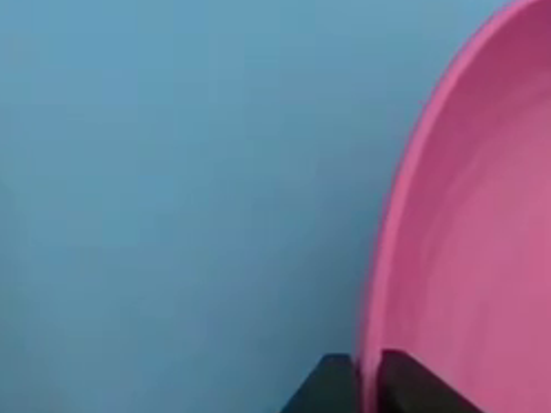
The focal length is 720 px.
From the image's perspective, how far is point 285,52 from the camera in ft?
0.736

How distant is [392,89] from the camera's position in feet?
0.748

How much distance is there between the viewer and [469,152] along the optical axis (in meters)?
0.152

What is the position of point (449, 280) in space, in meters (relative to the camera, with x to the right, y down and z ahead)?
(0.034, 0.015, 0.139)

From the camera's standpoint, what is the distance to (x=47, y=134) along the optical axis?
0.634 feet

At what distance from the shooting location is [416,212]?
0.131 m

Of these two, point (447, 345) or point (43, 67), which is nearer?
point (447, 345)

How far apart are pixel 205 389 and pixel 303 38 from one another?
11.4 cm

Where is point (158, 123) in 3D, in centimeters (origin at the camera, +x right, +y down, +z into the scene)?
(-3.2, -2.3, 20.3)

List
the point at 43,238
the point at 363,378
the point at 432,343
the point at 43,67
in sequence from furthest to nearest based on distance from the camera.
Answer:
the point at 43,67, the point at 43,238, the point at 432,343, the point at 363,378

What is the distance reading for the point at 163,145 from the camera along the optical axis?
200 mm

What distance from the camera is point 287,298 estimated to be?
18.9cm

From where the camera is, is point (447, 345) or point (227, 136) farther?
point (227, 136)

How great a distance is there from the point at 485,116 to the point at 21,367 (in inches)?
4.69

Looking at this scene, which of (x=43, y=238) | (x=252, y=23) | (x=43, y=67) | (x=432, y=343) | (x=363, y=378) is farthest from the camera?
(x=252, y=23)

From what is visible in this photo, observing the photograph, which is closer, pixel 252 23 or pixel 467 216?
pixel 467 216

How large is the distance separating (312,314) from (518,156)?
6.5cm

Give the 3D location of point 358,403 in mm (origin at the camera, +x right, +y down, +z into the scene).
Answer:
(10, 24, 85)

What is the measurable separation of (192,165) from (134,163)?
1.6cm

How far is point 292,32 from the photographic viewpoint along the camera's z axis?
0.228 metres

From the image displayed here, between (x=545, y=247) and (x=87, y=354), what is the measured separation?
4.25 inches

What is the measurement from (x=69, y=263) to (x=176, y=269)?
0.087ft

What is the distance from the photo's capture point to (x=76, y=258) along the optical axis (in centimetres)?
18.0
